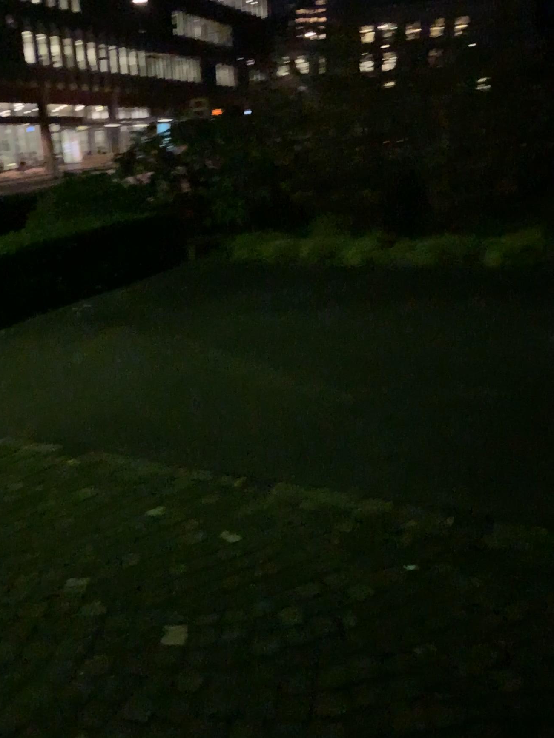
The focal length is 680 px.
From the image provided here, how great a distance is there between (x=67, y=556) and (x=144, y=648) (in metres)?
0.66

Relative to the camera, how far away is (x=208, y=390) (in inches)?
173

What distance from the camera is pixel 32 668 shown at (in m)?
2.06

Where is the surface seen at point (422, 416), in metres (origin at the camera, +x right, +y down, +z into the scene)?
(0.81, 0.26, 3.79)

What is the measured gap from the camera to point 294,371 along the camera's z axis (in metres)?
4.68

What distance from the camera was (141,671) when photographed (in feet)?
6.64

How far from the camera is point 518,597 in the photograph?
2261 mm

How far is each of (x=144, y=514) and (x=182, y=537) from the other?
0.88ft

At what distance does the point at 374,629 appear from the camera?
7.06 ft

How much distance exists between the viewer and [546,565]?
243 centimetres

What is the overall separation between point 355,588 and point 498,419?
172 centimetres

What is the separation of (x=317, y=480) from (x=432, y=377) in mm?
1556

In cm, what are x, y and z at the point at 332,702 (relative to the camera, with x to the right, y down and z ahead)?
(15, 91, 186)

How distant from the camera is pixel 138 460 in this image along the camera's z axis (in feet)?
11.2

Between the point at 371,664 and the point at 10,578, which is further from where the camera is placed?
the point at 10,578

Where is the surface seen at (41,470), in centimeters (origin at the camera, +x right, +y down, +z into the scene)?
(-116, 50, 337)

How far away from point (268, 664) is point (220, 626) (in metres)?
0.24

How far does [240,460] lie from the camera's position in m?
3.37

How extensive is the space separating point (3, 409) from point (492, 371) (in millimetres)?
3130
